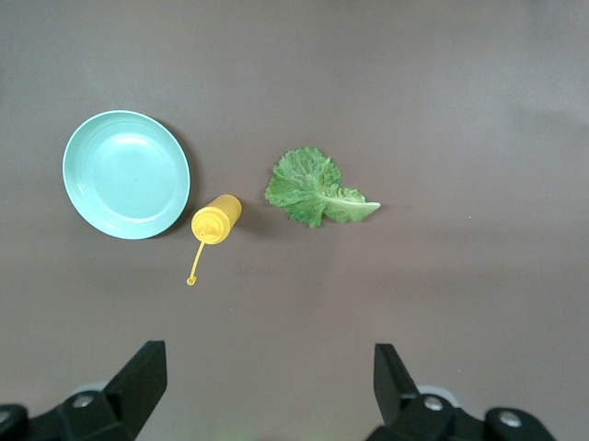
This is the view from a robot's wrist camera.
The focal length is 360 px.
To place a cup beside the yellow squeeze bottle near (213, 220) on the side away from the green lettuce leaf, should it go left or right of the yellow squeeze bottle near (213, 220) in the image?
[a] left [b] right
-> a
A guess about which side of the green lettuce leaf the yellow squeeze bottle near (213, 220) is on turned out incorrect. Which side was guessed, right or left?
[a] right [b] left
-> a
